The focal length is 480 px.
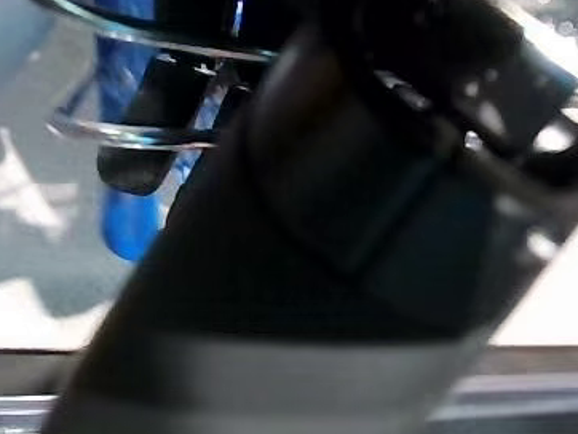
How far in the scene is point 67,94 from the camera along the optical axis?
19.96 inches

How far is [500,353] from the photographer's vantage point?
0.747m

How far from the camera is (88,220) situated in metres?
0.568

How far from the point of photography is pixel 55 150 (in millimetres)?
530

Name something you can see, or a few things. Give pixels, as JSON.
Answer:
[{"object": "wire handle", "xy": [87, 15]}]

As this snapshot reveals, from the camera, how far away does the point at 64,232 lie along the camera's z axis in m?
0.569

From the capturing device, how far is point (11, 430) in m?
0.535

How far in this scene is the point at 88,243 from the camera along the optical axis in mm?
579

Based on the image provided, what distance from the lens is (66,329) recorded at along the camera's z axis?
0.621 m
